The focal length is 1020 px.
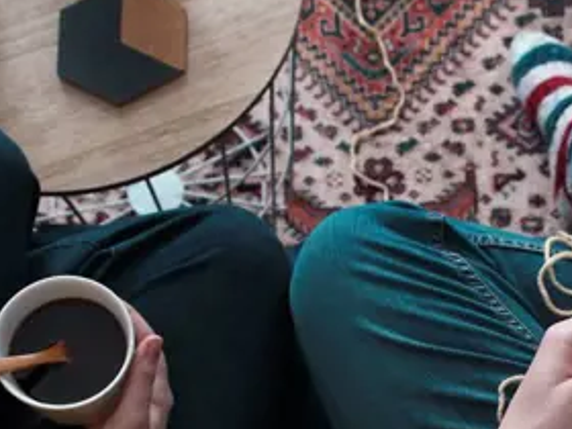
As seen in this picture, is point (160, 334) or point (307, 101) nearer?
point (160, 334)

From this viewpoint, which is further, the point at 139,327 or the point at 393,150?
the point at 393,150

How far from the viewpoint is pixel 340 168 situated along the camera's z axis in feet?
4.74

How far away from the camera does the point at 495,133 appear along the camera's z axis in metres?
1.44

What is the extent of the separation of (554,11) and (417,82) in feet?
0.77

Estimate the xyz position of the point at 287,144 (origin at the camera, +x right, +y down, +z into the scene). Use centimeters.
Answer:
(0, -10, 146)

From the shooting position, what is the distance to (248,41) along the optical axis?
1.03 metres

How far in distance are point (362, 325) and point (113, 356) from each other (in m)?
0.21

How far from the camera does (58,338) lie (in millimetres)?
819

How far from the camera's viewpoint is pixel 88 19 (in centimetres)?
105

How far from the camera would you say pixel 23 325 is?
819mm

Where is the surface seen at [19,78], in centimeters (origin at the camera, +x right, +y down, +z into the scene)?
(-26, -13, 105)

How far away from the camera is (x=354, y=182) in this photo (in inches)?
56.6

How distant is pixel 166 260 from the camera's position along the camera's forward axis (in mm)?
940

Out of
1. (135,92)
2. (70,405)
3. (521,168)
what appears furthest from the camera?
(521,168)

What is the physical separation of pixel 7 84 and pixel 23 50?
4 cm

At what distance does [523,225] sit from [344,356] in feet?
1.96

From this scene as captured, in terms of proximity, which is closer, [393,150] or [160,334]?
[160,334]

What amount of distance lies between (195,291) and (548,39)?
2.47ft

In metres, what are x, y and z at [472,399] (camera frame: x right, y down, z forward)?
(0.16, 0.15, 0.83)

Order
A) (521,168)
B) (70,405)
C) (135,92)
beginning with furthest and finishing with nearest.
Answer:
(521,168) > (135,92) > (70,405)

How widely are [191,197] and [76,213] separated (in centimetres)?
17

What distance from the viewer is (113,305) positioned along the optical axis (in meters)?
0.82
